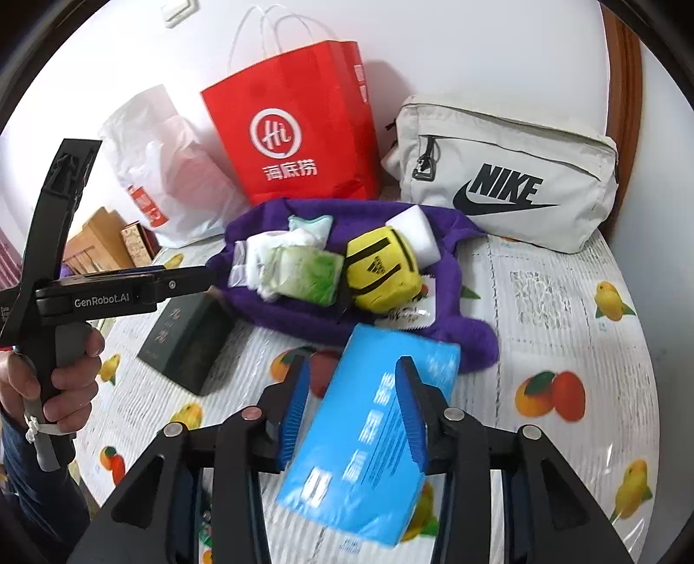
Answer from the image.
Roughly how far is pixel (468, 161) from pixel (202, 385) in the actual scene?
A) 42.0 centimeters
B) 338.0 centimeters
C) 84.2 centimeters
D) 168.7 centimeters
A
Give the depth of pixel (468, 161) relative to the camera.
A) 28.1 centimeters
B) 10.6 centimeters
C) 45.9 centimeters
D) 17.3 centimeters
A
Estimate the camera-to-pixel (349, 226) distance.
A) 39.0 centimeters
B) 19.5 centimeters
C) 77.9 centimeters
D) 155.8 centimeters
A
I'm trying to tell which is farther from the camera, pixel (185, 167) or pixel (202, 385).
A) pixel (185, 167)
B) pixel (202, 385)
A
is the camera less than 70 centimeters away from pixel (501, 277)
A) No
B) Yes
B
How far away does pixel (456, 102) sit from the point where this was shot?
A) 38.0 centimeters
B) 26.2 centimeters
B
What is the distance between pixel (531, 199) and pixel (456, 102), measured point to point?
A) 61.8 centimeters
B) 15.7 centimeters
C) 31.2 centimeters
B
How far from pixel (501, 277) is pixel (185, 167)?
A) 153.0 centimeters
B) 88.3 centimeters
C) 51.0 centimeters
C
